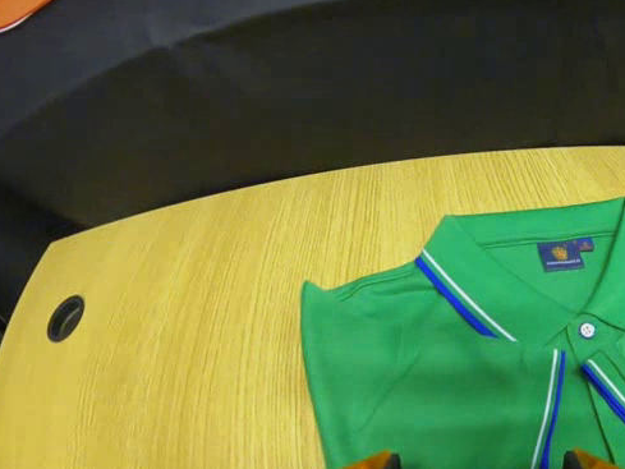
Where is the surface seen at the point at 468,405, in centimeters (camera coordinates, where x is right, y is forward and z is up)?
(7.1, 17.2, -9.5)

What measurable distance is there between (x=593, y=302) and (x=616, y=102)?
0.765 feet

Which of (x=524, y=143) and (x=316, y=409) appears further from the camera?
(x=524, y=143)

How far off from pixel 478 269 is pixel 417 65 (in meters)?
0.19

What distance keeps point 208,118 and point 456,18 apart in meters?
0.22

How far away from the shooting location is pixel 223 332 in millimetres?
269

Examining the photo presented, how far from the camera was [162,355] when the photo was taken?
272 millimetres

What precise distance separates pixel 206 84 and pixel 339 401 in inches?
11.64

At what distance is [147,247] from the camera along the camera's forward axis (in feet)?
1.26

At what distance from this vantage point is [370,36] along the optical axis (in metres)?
0.28

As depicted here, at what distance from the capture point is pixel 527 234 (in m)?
0.24

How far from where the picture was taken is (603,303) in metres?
0.18

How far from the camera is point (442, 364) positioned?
7.67 inches

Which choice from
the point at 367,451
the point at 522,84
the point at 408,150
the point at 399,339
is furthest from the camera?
the point at 408,150

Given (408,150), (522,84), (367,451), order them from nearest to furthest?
(367,451) → (522,84) → (408,150)

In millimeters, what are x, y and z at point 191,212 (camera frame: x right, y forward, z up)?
(-125, 402, 28)

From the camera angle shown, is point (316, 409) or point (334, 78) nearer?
point (316, 409)

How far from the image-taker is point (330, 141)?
359mm

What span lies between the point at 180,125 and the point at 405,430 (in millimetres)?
333

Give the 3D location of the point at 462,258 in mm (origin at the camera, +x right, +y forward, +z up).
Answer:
(91, 238, -16)

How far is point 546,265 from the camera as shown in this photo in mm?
218

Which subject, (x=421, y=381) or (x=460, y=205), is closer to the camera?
(x=421, y=381)

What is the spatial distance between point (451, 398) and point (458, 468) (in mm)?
42
